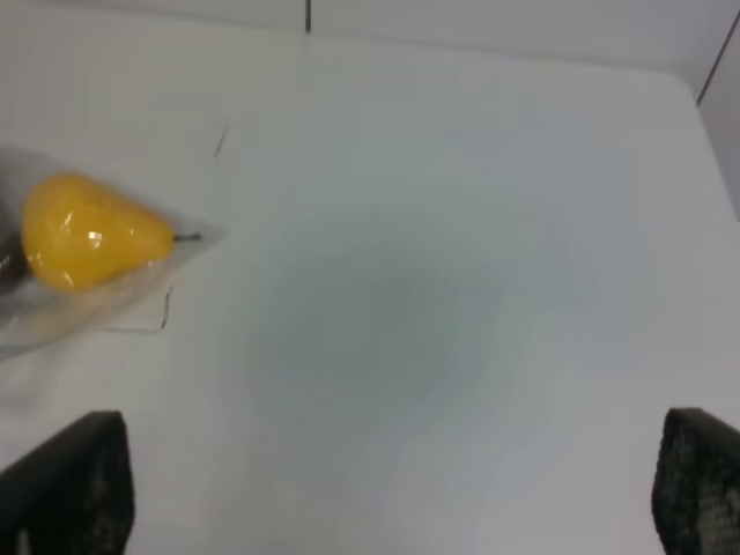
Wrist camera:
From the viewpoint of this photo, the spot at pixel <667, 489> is 119 mm away.
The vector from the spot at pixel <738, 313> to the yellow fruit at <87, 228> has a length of 444 mm.
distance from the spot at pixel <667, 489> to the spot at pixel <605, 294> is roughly 399 mm
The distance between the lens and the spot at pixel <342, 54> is 689 mm.
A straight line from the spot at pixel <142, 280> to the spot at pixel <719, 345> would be 398 mm long.
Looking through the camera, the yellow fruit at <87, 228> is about 447 mm away.
